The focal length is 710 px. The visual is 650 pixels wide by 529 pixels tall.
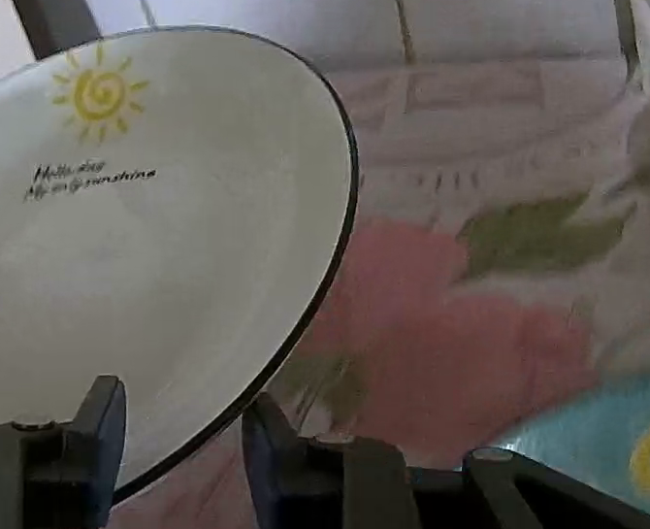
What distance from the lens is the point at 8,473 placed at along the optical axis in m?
0.079

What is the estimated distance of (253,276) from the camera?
0.172 metres

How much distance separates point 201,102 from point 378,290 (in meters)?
0.116

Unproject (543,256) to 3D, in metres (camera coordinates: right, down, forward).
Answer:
(0.090, -0.003, 0.287)

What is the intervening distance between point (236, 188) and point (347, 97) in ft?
0.716

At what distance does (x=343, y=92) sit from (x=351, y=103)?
0.53 inches

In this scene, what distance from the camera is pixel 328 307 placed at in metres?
0.294

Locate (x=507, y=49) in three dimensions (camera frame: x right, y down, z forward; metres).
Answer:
(0.109, -0.121, 0.398)

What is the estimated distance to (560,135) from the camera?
0.337m

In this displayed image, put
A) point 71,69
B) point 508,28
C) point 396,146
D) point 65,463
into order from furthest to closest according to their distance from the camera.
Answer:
1. point 508,28
2. point 396,146
3. point 71,69
4. point 65,463

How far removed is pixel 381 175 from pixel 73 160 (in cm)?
16.0

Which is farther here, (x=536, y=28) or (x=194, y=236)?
(x=536, y=28)

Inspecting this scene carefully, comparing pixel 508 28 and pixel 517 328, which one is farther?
pixel 508 28

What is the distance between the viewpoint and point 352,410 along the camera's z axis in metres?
0.257

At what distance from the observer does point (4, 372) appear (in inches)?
7.26

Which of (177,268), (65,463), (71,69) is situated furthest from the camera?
(71,69)

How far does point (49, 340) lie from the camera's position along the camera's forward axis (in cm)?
19.0

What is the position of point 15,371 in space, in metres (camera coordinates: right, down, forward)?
(-0.083, 0.030, 0.184)

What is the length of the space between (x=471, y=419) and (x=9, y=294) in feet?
0.517

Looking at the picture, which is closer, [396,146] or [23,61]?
[396,146]

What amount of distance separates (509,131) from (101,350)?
0.786ft

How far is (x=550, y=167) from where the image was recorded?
323 millimetres

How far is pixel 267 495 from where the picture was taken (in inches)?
3.84
